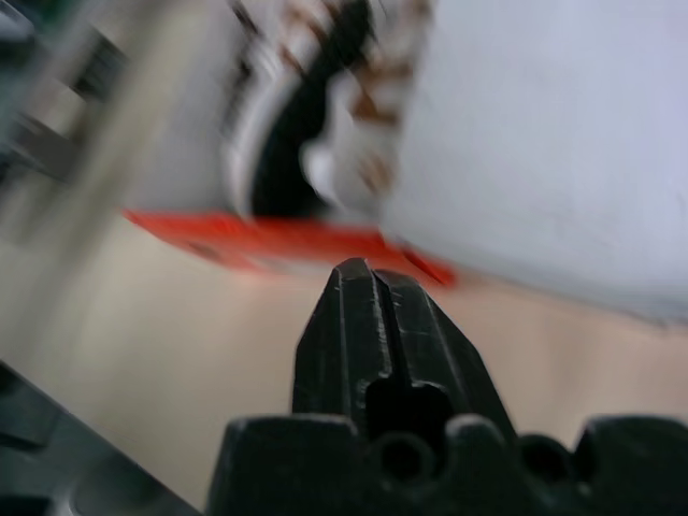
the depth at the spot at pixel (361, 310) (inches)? I'd estimate 3 inches.
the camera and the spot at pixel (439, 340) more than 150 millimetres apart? No
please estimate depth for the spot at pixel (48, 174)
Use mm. Maybe 404 millimetres.
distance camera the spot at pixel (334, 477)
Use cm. Its depth is about 5 centimetres.
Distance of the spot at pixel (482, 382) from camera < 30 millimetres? No
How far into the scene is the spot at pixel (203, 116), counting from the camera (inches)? The spot at pixel (203, 116) sits about 10 inches away.
